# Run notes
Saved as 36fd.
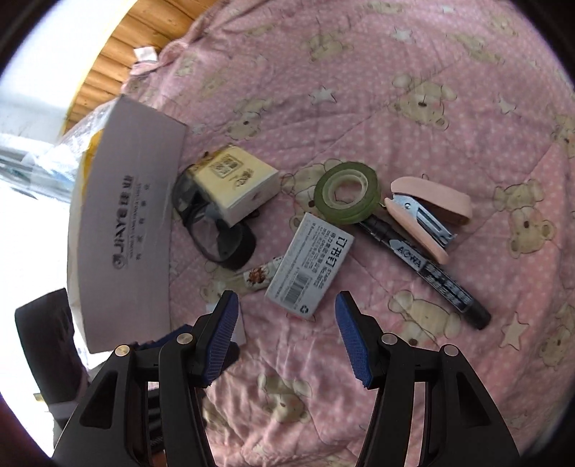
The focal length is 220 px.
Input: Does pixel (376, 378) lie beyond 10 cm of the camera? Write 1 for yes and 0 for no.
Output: 0
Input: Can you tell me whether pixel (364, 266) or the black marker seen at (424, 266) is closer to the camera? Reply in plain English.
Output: Measured from the camera, the closer of pixel (364, 266) and the black marker seen at (424, 266) is the black marker seen at (424, 266).
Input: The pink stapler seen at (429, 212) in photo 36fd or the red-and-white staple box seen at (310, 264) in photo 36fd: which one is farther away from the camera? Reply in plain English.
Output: Seen from the camera, of the pink stapler seen at (429, 212) in photo 36fd and the red-and-white staple box seen at (310, 264) in photo 36fd the further one is the red-and-white staple box.
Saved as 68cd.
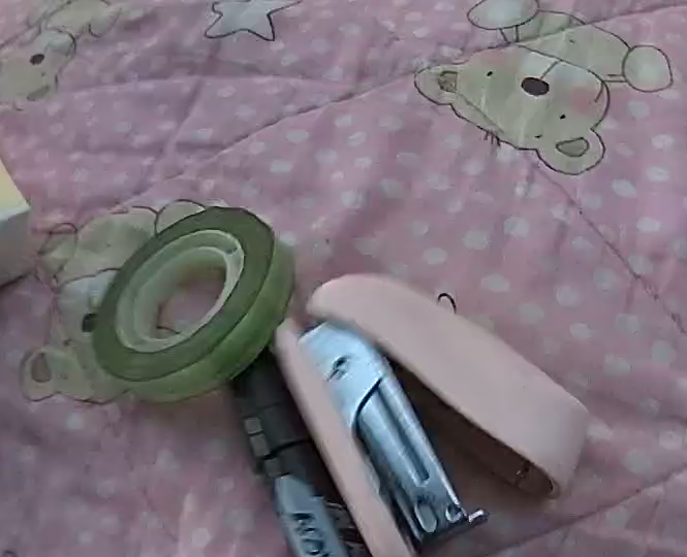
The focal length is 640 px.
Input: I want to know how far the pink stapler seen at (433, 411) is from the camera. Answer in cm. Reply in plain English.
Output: The distance between the camera and the pink stapler seen at (433, 411) comes out to 11.7 cm.
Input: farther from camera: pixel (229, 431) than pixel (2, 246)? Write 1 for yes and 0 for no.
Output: 0
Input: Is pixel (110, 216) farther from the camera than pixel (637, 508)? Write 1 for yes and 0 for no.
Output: 1
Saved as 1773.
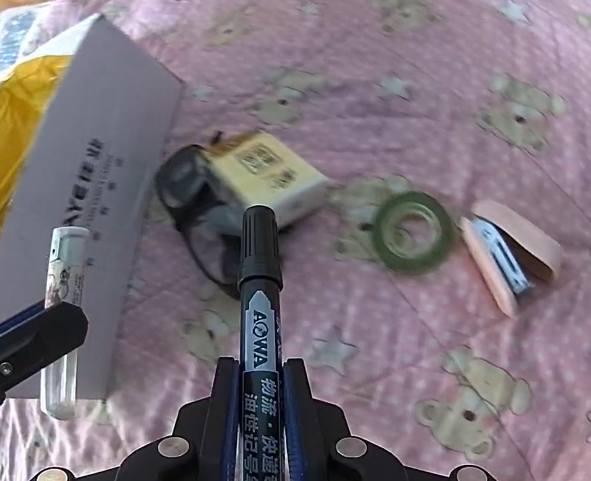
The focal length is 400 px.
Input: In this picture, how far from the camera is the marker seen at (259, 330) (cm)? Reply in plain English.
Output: The photo places the marker seen at (259, 330) at a depth of 12.3 cm.
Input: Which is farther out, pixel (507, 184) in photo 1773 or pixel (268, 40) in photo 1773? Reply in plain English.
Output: Of pixel (507, 184) in photo 1773 and pixel (268, 40) in photo 1773, the one with the larger depth is pixel (268, 40) in photo 1773.
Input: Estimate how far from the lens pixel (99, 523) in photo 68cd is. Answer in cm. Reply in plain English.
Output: Pixel (99, 523) in photo 68cd appears at a camera distance of 13.5 cm.
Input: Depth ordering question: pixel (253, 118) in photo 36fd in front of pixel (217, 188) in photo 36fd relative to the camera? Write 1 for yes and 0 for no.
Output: 0
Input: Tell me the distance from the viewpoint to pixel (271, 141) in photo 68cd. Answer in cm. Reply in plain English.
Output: The photo places pixel (271, 141) in photo 68cd at a depth of 16.8 cm.
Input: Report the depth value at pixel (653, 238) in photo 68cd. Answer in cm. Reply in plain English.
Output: The scene depth at pixel (653, 238) in photo 68cd is 13.5 cm.
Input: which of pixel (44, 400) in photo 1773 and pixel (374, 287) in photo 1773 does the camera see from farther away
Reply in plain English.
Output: Out of pixel (44, 400) in photo 1773 and pixel (374, 287) in photo 1773, the one further from the camera is pixel (374, 287) in photo 1773.
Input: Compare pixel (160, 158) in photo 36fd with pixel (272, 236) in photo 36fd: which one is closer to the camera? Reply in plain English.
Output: Pixel (160, 158) in photo 36fd and pixel (272, 236) in photo 36fd differ in depth, and the closer of them is pixel (272, 236) in photo 36fd.
